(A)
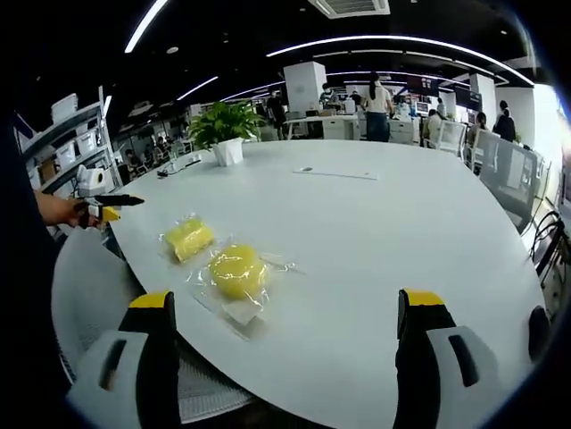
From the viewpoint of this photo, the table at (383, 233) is 30.9 centimetres away.
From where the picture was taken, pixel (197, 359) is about 15.1 centimetres away.
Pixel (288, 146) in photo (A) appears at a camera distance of 110.6 centimetres.
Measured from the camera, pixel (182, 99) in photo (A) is 480.5 centimetres away.
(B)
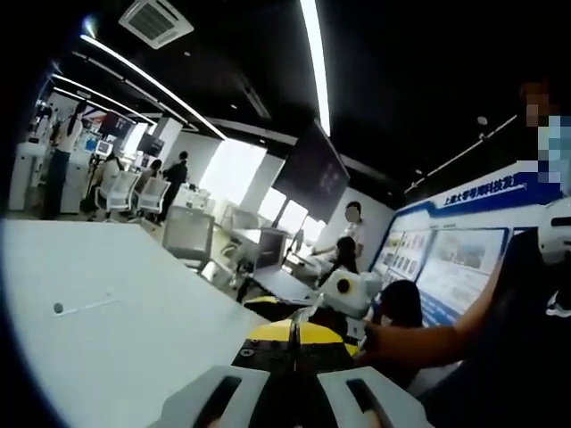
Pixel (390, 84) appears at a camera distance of 137.6 centimetres.
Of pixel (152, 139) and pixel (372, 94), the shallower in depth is pixel (372, 94).
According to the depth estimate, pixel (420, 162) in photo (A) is 62.9 centimetres from the camera.
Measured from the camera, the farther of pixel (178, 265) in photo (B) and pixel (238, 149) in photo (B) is pixel (238, 149) in photo (B).
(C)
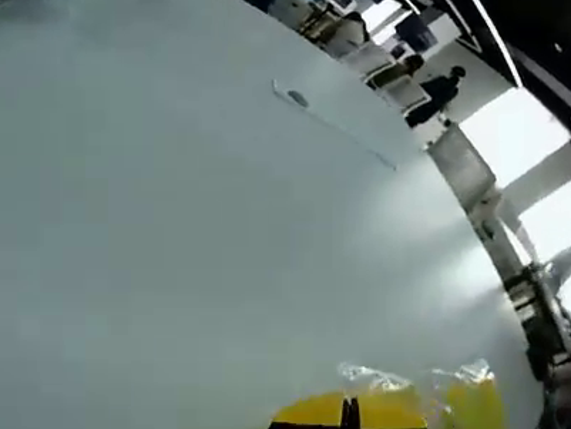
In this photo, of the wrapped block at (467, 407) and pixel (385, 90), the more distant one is pixel (385, 90).
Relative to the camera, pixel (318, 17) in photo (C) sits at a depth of 280.2 centimetres.
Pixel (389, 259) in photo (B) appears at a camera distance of 312.0 centimetres.
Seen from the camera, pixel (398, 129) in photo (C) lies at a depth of 84.6 centimetres.
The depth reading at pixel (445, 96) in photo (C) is 293.1 centimetres.
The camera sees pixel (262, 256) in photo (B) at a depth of 88.2 centimetres.
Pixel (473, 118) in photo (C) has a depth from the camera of 445.0 centimetres.
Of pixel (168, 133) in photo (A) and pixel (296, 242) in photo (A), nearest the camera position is pixel (296, 242) in photo (A).
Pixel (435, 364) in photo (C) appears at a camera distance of 24.9 centimetres.
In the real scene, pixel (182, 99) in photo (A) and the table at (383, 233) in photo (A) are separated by 695.1 centimetres, point to point.
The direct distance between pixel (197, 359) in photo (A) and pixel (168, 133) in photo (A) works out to 659.1 centimetres.
